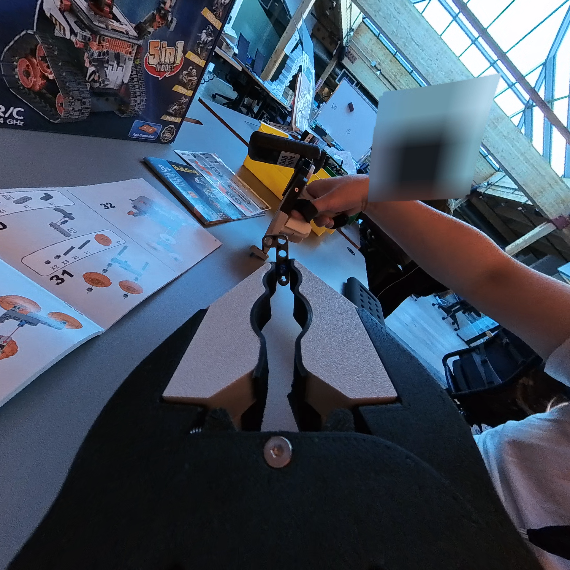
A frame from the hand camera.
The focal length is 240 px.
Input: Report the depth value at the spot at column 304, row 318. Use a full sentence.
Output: The spot at column 304, row 318 is at a depth of 10.0 centimetres.
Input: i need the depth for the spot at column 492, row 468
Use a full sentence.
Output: The spot at column 492, row 468 sits 31.1 centimetres from the camera.
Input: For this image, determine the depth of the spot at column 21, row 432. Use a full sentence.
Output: By my estimate, the spot at column 21, row 432 is 11.4 centimetres from the camera.
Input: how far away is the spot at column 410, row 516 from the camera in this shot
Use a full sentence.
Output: Looking through the camera, the spot at column 410, row 516 is about 4.2 centimetres away.
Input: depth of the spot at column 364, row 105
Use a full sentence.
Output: Relative to the camera, the spot at column 364, row 105 sits at a depth of 326.2 centimetres.
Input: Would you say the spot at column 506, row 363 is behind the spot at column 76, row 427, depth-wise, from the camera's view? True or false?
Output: true
